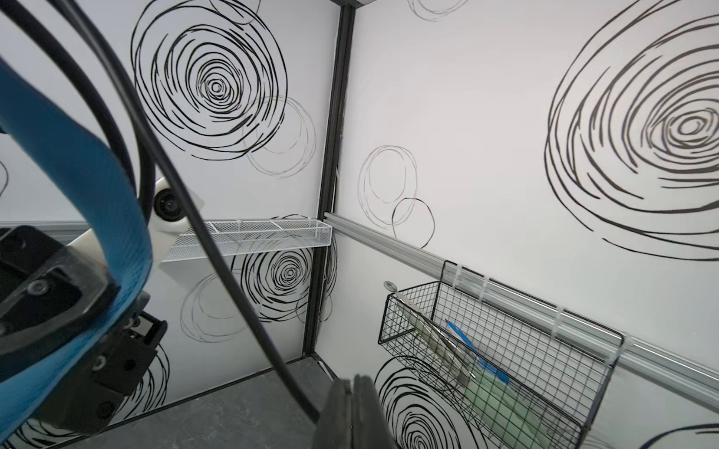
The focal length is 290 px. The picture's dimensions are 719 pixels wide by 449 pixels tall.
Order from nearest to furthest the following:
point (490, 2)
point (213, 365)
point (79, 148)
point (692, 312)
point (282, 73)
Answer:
point (79, 148) < point (692, 312) < point (490, 2) < point (282, 73) < point (213, 365)

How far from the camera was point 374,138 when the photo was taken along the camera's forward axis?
0.744 m

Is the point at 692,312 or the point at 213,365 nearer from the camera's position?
the point at 692,312

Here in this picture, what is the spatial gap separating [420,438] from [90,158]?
2.516ft

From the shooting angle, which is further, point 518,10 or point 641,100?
point 518,10

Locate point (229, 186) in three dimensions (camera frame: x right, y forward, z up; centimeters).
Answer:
(-31.5, 69.5, 8.6)

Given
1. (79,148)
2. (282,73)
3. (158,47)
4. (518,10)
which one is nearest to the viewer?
(79,148)

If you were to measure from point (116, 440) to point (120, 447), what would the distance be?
0.064 ft

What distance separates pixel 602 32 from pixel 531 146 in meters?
0.153

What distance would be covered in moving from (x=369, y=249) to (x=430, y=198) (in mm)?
229

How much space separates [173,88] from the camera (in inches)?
22.85

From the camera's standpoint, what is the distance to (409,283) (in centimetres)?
68.2

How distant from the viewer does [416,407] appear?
0.670m

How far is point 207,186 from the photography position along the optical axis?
2.173 ft

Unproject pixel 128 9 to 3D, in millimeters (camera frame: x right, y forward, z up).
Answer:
(-417, 513, 363)

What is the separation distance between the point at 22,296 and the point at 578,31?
0.621 metres

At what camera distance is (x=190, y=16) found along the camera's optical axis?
57.3 centimetres

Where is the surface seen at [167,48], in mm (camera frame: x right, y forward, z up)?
(-377, 561, 324)

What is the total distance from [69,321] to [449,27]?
2.206ft

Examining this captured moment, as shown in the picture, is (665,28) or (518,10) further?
(518,10)

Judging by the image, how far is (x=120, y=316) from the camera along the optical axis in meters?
0.112

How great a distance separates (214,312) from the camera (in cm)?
74.0

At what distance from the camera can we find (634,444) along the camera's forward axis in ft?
1.303
